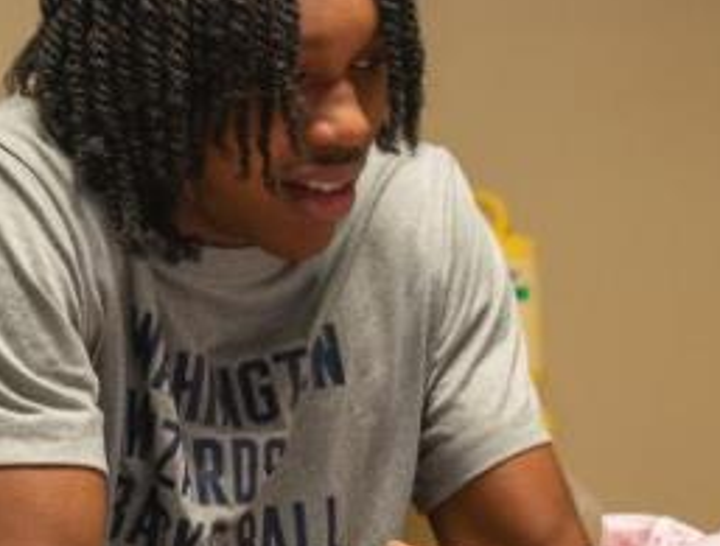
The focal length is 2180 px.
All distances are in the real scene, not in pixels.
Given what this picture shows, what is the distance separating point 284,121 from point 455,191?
0.25 meters

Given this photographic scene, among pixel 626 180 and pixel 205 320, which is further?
pixel 626 180

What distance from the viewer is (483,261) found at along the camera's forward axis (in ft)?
5.31

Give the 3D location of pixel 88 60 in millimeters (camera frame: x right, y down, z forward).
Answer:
(-177, -139, 1454)

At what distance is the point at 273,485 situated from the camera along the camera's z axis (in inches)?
59.5

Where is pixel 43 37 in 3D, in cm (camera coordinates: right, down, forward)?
(-21, -16, 150)

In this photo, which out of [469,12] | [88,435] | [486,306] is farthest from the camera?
[469,12]

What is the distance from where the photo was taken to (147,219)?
1.46 metres

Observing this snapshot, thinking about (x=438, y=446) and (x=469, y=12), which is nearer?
(x=438, y=446)

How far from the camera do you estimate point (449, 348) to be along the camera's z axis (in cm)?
159

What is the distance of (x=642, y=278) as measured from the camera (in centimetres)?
333

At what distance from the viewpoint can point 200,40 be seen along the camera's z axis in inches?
55.8

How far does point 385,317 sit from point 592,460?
6.10 feet

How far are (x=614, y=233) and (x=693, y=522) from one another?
1.64ft

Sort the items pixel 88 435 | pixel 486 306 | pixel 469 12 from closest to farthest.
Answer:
1. pixel 88 435
2. pixel 486 306
3. pixel 469 12

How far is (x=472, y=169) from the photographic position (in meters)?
3.20

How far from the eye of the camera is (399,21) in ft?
4.89

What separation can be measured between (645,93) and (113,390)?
193 centimetres

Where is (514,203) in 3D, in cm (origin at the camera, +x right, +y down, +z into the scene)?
(23, -10, 323)

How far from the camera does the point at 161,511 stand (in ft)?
4.90

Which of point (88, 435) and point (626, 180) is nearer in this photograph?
point (88, 435)

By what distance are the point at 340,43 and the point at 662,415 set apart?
206 centimetres

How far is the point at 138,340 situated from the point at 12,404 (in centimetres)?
13
